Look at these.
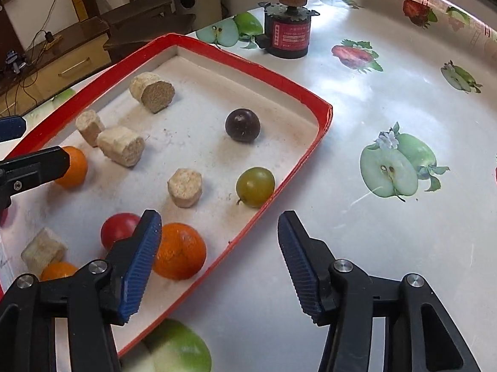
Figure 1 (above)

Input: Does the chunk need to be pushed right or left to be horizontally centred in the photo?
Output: right
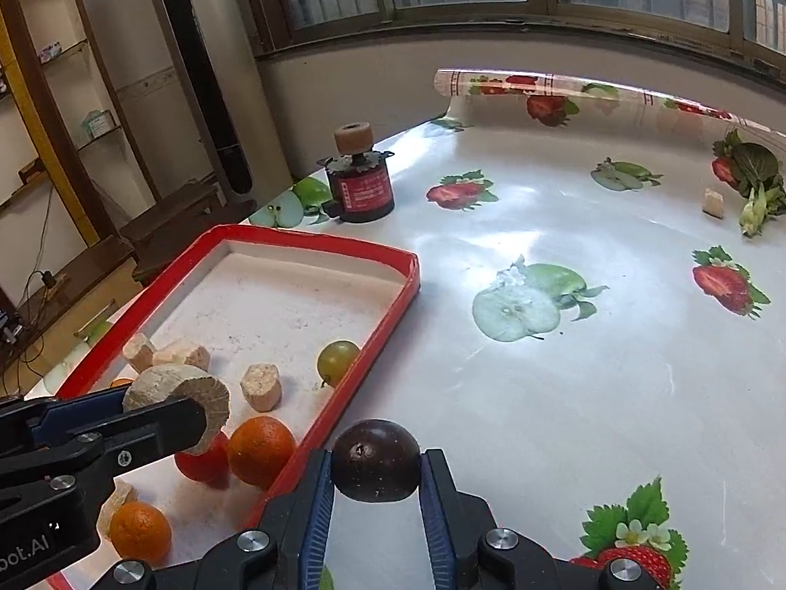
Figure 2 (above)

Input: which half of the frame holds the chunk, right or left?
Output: left
